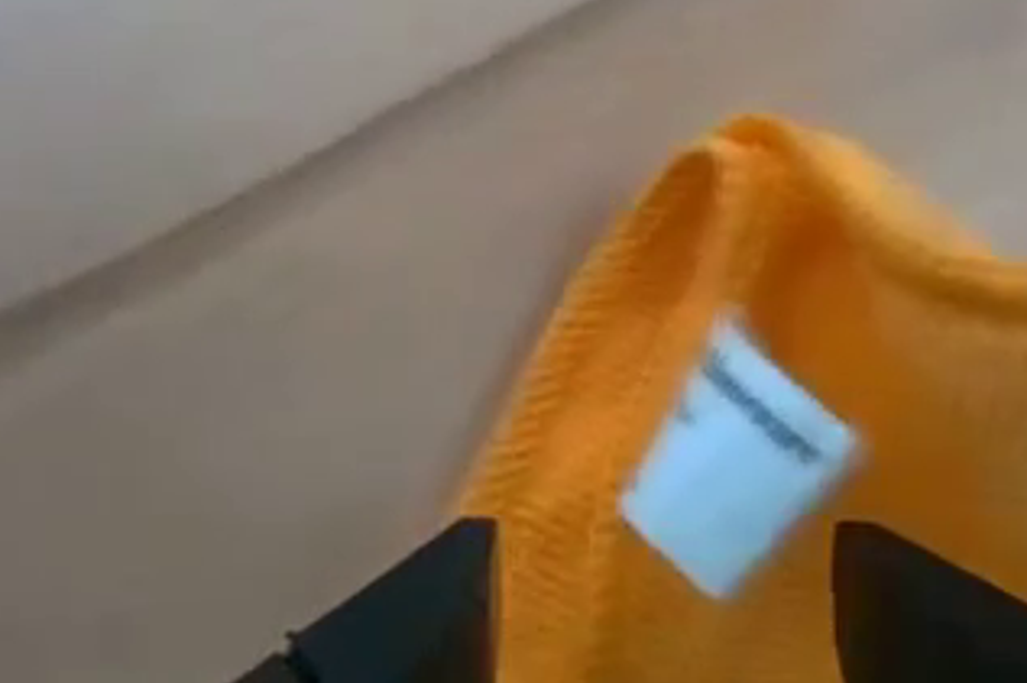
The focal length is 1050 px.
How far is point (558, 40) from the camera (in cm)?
13.5
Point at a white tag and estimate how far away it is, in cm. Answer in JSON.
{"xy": [753, 451], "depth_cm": 11.7}
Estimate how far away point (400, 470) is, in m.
0.123
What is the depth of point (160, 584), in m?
0.113
